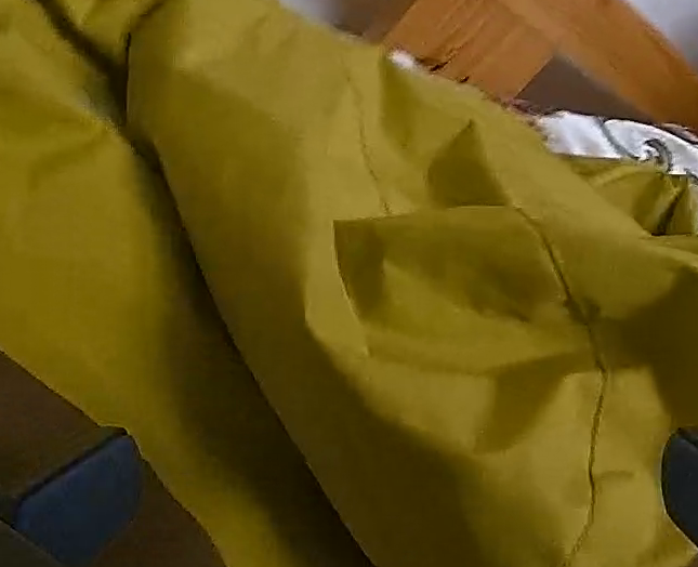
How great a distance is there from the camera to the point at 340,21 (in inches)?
19.62

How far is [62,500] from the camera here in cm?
11.1

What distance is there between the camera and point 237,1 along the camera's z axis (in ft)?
0.898

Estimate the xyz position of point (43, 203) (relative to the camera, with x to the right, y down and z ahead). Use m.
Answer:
(-0.094, -0.023, 0.238)

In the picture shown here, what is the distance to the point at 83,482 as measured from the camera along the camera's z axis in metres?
0.117

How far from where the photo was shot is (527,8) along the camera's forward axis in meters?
0.499

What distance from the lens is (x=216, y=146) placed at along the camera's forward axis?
0.236 m

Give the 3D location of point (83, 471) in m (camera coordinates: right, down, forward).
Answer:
(-0.040, 0.029, 0.117)

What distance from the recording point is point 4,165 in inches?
9.32

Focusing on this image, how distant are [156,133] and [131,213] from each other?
26 millimetres

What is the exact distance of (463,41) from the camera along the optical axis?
1.665 ft

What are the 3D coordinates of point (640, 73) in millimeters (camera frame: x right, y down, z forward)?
(216, -156, 568)

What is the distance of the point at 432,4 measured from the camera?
0.481 metres
